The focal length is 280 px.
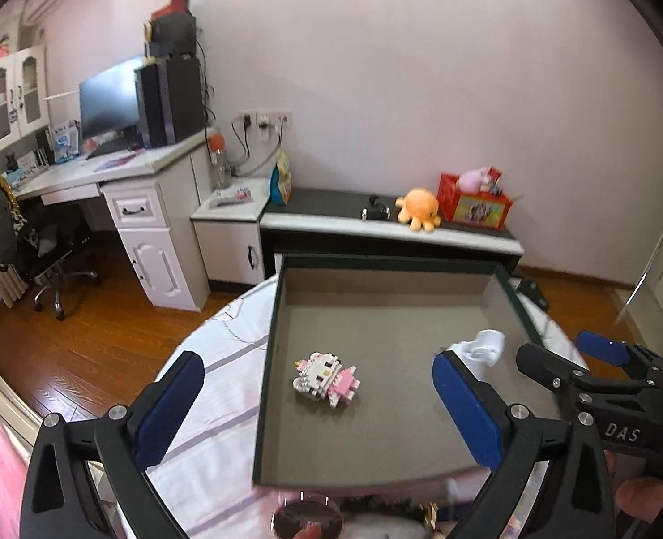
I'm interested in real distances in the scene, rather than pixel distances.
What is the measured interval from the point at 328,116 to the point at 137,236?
97.0 centimetres

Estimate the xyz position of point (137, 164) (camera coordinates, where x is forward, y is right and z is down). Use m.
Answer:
(0.733, -0.669, -0.373)

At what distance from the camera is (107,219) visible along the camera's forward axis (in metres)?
1.48

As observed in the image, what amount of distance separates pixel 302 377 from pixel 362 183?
121.0 cm

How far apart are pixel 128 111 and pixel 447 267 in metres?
1.47

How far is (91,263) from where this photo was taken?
137.0 centimetres

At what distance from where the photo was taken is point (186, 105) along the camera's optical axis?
87.3cm

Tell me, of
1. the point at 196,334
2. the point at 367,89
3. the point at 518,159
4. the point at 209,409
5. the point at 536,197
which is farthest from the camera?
the point at 536,197

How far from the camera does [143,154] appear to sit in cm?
82.5

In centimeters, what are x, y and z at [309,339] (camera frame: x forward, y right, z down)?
(28.4, -2.3, 7.4)

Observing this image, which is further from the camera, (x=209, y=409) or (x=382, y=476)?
(x=209, y=409)

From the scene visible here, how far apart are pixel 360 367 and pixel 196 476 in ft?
0.61

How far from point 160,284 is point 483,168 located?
1.68 metres

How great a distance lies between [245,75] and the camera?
978 millimetres

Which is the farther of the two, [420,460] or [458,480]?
[420,460]

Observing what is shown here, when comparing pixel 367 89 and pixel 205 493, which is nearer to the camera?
pixel 205 493

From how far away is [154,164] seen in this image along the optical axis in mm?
738

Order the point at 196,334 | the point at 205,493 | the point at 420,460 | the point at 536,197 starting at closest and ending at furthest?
the point at 205,493, the point at 420,460, the point at 196,334, the point at 536,197

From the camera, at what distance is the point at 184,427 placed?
193mm

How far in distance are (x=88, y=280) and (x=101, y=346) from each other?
625mm

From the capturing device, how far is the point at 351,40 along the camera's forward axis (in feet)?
2.87

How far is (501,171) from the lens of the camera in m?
1.19

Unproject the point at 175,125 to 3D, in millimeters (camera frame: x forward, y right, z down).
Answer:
(846, -600, -571)
